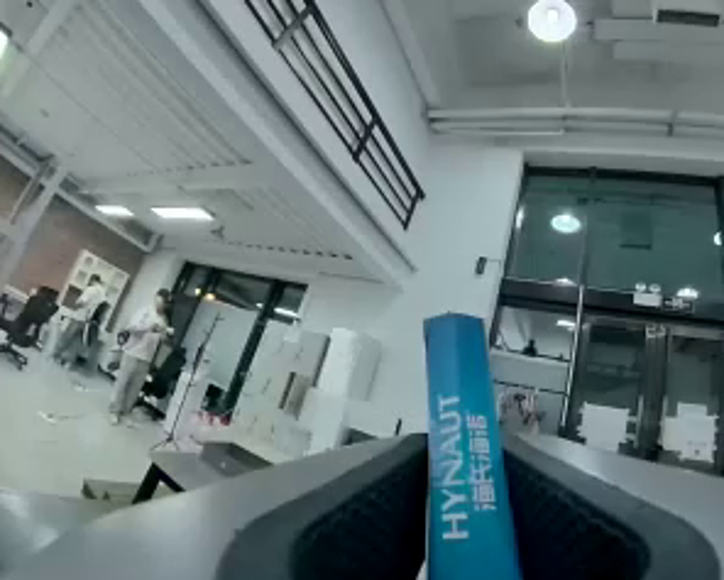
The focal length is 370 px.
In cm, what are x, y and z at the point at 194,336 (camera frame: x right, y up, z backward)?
(-260.6, -73.0, -579.0)

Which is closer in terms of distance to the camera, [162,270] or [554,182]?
[554,182]

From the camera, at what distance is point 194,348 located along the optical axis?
5.681m

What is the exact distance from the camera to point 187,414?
435.2 cm

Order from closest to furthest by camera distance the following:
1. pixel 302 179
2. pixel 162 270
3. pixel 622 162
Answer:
pixel 302 179 < pixel 622 162 < pixel 162 270

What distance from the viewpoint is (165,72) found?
2.353m

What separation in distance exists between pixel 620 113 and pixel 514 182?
1484 millimetres

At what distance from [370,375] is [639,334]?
9.137 ft

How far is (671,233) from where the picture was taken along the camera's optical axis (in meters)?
3.135

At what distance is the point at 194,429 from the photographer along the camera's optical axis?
4.252 m

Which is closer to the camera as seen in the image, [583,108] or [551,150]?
[583,108]

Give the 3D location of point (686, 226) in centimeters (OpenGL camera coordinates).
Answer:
(358.3, 67.2, -306.5)

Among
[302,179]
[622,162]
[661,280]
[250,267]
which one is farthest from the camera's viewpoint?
[250,267]

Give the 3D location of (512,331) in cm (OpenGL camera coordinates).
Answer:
(155.8, -46.4, -365.9)

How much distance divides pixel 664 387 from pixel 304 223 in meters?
4.035

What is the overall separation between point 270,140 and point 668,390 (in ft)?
12.957

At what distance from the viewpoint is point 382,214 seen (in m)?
3.399

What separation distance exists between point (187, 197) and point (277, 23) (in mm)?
2488

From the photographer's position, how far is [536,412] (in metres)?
2.862

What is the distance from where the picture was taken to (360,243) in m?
3.354

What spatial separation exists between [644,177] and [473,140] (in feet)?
7.571

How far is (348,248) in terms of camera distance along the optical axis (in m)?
3.513
